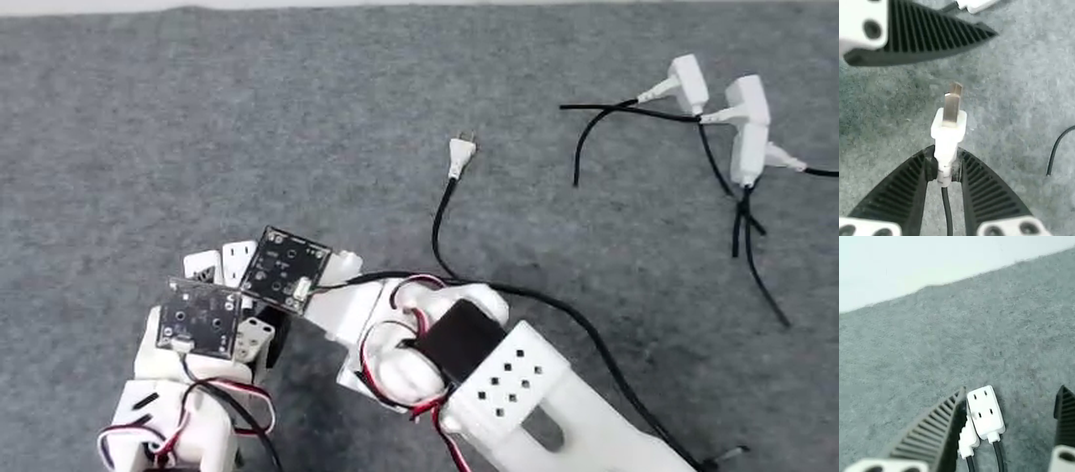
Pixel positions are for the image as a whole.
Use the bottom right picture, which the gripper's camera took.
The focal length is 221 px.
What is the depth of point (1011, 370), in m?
0.274
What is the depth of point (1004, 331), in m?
0.322
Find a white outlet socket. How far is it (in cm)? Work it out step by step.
Pixel: (986, 413)
Edges: (977, 388), (994, 441)
Span in the image = sqrt((994 - 977)**2 + (441 - 388)**2) = 56 px
True span ~ 5.6 cm
Depth = focal length * true span / span in the image = 221 * 5.6 / 56 = 22.1 cm
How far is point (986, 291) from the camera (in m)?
0.398
